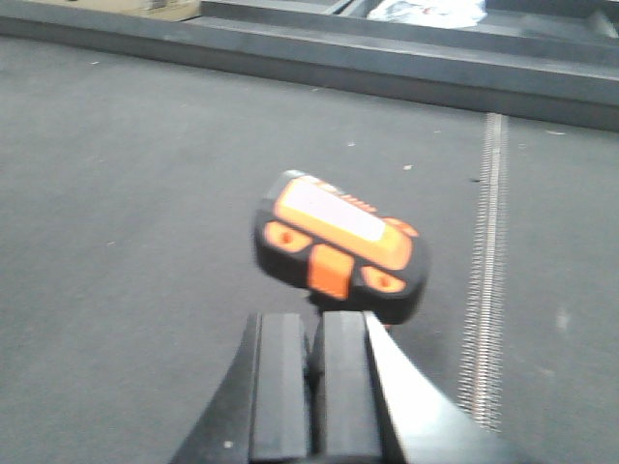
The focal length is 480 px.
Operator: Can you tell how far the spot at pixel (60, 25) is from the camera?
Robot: Approximately 38.3 inches.
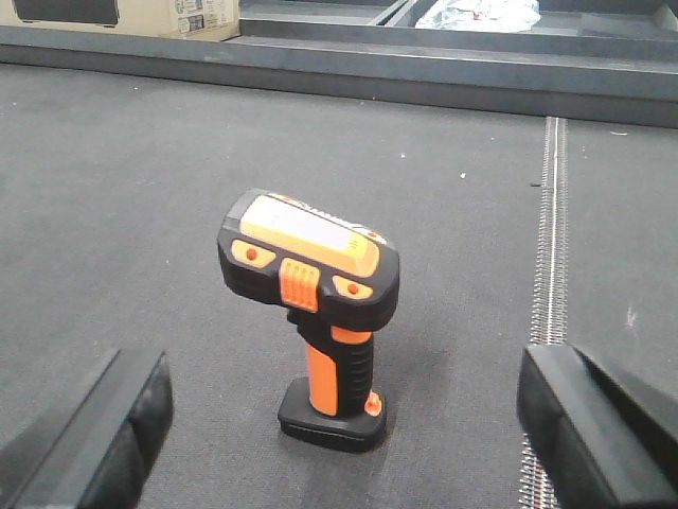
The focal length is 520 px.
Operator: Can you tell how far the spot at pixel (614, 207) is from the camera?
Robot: Approximately 24.3 inches.
